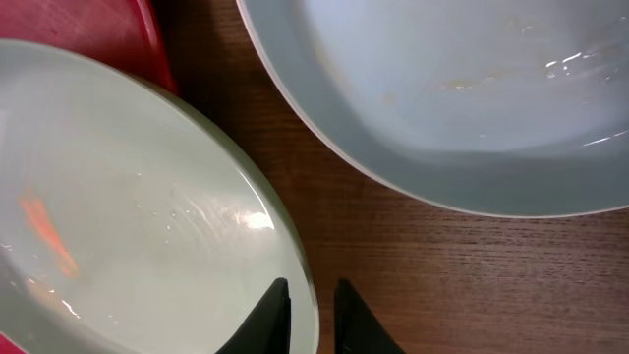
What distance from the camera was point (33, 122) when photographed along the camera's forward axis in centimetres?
12.7

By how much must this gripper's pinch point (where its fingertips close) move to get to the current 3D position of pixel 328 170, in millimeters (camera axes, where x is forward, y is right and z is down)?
(40, 7, -37)

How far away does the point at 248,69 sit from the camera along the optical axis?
121 millimetres

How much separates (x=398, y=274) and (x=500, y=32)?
0.354ft

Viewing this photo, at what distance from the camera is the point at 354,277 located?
15.6 cm

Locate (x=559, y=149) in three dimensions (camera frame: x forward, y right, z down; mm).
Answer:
(116, 91, -9)

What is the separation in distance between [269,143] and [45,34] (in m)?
0.092

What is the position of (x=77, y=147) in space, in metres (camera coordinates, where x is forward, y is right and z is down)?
(0.132, -0.098, -0.012)

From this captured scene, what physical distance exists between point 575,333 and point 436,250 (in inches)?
3.30

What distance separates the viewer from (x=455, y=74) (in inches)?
4.38

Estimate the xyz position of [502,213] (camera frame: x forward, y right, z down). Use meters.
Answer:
(0.113, 0.068, 0.014)

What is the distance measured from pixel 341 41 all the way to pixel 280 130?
0.136ft

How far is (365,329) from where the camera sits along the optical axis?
0.208ft

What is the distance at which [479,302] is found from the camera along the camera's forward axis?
153 millimetres

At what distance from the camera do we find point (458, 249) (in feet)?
0.469

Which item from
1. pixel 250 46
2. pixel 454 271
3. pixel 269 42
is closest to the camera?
pixel 269 42

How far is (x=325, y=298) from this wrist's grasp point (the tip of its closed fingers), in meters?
0.074

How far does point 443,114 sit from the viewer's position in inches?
4.62

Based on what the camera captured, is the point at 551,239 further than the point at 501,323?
No

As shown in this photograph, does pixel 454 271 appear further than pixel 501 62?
Yes

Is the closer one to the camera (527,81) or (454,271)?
(527,81)

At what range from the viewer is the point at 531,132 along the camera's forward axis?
4.59 inches

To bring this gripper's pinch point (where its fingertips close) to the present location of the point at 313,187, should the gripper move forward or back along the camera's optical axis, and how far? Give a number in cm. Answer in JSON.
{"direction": "forward", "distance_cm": 4.4}

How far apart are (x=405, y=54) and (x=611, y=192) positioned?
8.7 centimetres

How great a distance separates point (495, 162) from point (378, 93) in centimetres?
5.1

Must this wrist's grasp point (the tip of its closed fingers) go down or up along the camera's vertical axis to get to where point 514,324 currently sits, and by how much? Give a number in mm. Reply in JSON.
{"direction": "down", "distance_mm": 39}

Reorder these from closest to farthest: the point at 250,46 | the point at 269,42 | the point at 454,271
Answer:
1. the point at 269,42
2. the point at 250,46
3. the point at 454,271
